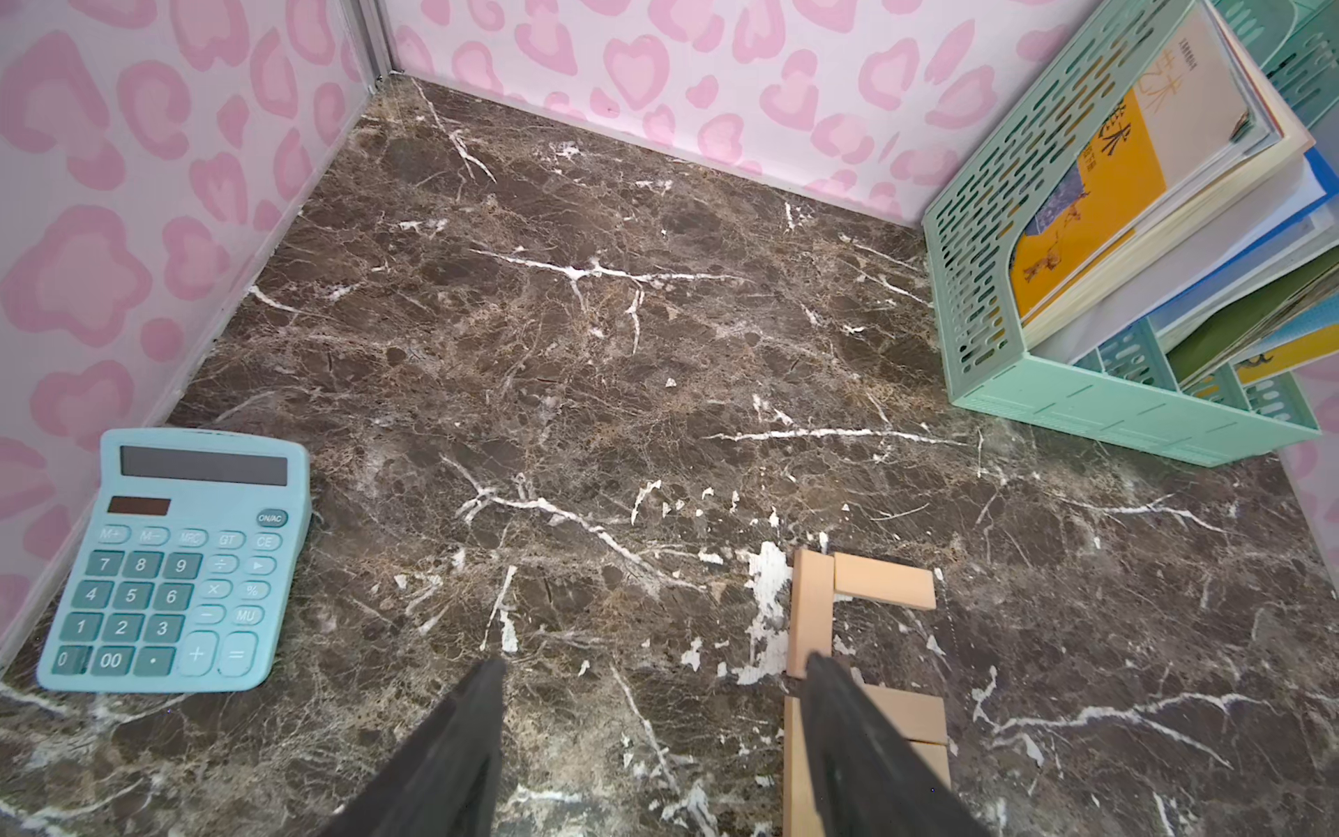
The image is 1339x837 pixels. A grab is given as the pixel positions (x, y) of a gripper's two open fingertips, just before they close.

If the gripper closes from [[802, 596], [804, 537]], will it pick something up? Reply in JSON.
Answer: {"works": false, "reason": "finger_hits_object"}

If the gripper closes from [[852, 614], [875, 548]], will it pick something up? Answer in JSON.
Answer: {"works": true}

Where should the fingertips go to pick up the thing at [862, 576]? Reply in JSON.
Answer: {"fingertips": [[853, 545], [858, 613]]}

